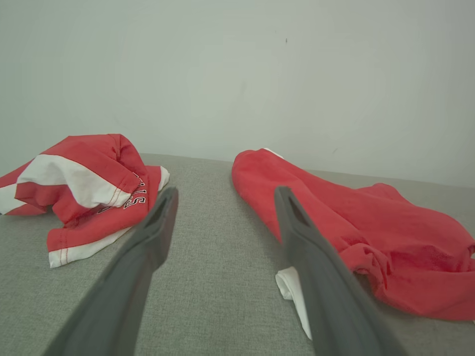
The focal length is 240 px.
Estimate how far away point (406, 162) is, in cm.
64.9
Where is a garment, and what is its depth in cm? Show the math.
Position in the image: (89, 179)
Edges: (52, 146), (112, 242)
Apparent size = √((112 − 52)² + (242 − 146)²) = 113 px
Actual size ≈ 12.9 cm
Depth = focal length × actual size ÷ apparent size = 240 × 12.9 ÷ 113 = 27.4 cm
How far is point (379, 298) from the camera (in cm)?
21.5
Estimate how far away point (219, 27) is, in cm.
53.3
